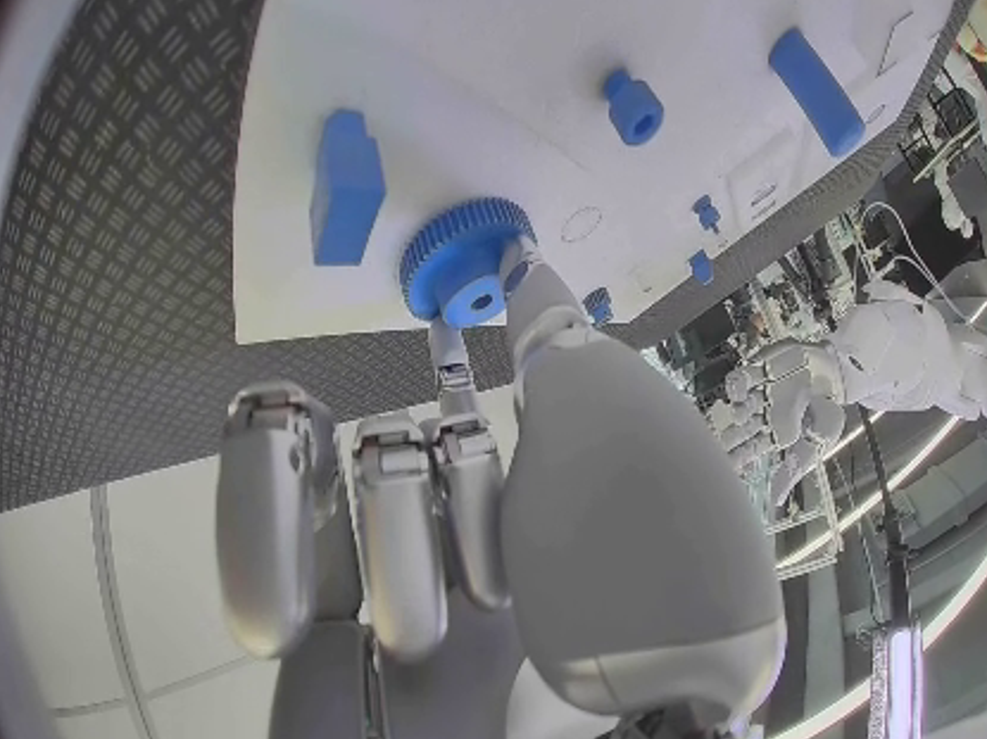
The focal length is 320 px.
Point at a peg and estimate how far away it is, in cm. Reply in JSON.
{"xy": [629, 108], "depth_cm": 6.9}
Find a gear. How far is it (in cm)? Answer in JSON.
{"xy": [469, 260], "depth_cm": 11.6}
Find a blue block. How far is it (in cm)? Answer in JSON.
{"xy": [346, 184], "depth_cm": 5.3}
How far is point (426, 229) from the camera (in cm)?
10.7
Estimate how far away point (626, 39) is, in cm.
6.6
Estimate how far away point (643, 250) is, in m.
0.22
